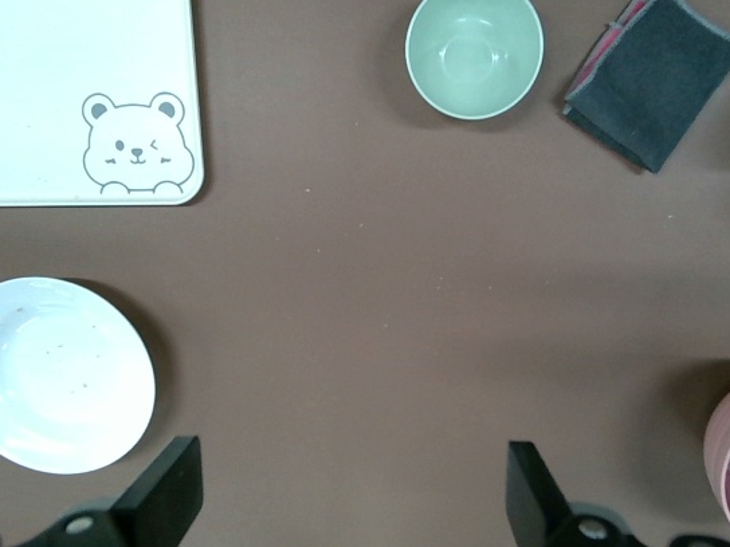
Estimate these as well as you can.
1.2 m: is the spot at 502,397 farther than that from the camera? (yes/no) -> No.
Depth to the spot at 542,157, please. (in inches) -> 20.1 in.
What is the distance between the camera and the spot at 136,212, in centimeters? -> Somewhere near 55.6 cm.
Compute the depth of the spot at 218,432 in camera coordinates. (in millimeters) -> I'd say 606 mm.
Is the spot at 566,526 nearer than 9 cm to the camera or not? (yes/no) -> No.
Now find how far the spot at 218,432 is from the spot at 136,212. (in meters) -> Close to 0.262 m.
